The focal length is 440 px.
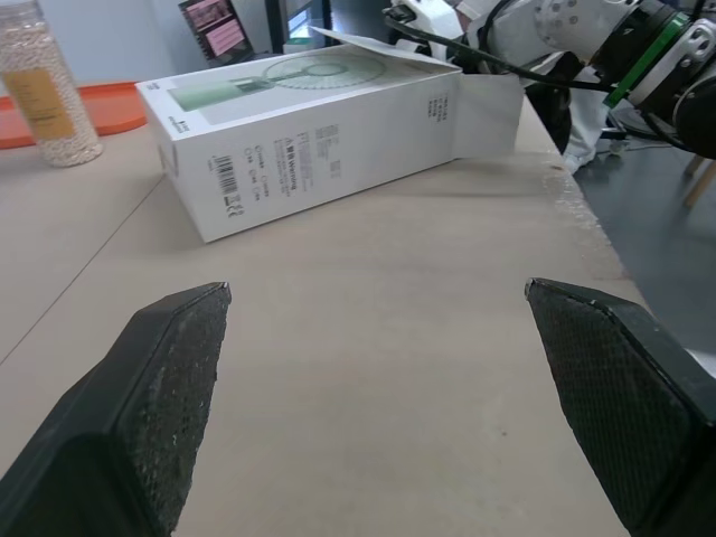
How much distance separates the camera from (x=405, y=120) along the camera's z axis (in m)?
0.370

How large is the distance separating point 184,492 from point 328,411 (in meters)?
0.155

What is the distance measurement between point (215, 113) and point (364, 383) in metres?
0.215

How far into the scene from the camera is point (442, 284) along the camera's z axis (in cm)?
29.7

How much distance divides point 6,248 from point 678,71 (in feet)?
1.700

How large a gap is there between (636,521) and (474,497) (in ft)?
0.443

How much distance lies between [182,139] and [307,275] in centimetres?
11.9

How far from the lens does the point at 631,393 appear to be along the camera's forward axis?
2.64 inches

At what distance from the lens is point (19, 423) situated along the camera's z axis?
22.1cm

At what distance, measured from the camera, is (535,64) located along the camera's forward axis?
14.53 inches

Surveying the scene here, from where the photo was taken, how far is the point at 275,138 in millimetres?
312

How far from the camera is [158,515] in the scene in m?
0.063

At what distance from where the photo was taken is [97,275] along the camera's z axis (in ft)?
1.026

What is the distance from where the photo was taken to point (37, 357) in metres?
0.255

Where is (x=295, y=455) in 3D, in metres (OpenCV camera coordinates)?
(-0.030, 0.088, 0.203)

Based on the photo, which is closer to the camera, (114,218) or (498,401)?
(498,401)

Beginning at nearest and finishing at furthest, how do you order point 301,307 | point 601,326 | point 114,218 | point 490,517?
point 601,326, point 490,517, point 301,307, point 114,218

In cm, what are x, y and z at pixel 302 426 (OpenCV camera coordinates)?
(-2.8, 7.9, 21.5)

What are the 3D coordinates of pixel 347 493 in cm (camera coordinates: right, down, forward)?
(-0.6, 9.9, 18.9)

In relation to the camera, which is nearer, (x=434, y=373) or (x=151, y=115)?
(x=434, y=373)

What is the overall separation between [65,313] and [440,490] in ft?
0.836

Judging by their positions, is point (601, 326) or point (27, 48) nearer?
point (601, 326)

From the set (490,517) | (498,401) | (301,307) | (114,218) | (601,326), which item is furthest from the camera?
(114,218)
